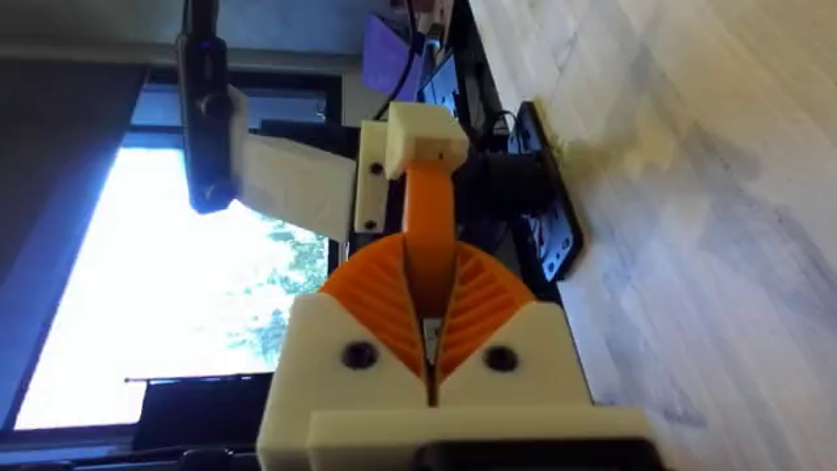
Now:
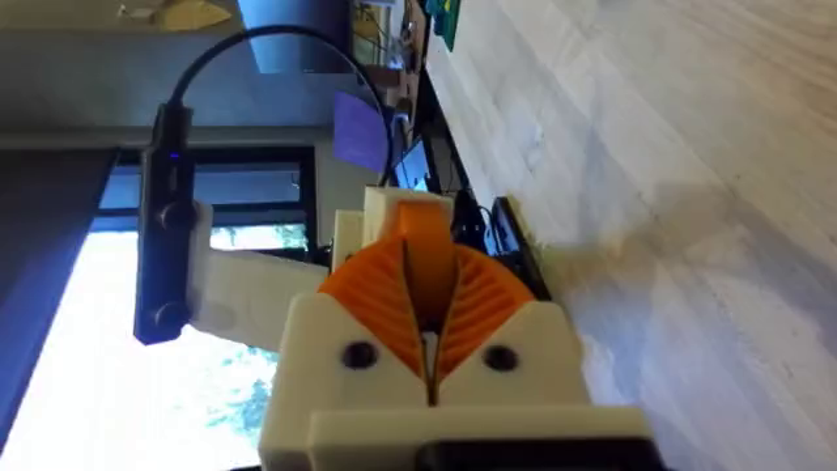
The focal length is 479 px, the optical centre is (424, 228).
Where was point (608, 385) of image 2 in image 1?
[614, 268]
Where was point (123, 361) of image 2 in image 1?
[152, 272]
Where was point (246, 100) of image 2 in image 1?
[275, 22]
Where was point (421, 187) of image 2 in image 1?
[448, 104]
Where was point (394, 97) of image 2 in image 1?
[426, 23]
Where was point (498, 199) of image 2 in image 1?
[525, 103]
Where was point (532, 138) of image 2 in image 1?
[565, 35]
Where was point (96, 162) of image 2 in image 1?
[125, 78]
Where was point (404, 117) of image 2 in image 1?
[435, 42]
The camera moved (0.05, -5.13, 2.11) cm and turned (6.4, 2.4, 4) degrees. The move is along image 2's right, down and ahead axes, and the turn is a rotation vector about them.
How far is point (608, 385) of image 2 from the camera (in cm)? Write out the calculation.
In image 1: (614, 268)
Lens distortion: small
With the camera's turn undone = (614, 268) rotated by (-6.4, -2.4, -4) degrees = (598, 309)
Disparity in y = 309 − 385 = -76 px
Pixels from centre = 309 − 228 = 81 px
Depth = (focal length × move down − pixels from centre × move ahead) ÷ disparity = (479 × (-5.13) − 81 × 2.11) ÷ (-76) = (-2457.27 − 170.91) ÷ (-76) = -2628.18 ÷ (-76) = 34.6 cm
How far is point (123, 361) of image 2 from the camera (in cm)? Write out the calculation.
In image 1: (152, 272)
Lens distortion: small
With the camera's turn undone = (152, 272) rotated by (-6.4, -2.4, -4) degrees = (125, 349)
Disparity in y = 349 − 361 = -12 px
Pixels from centre = 349 − 228 = 121 px
Depth = (focal length × move down − pixels from centre × move ahead) ÷ disparity = (479 × (-5.13) − 121 × 2.11) ÷ (-12) = (-2457.27 − 255.31) ÷ (-12) = -2712.58 ÷ (-12) = 226.0 cm
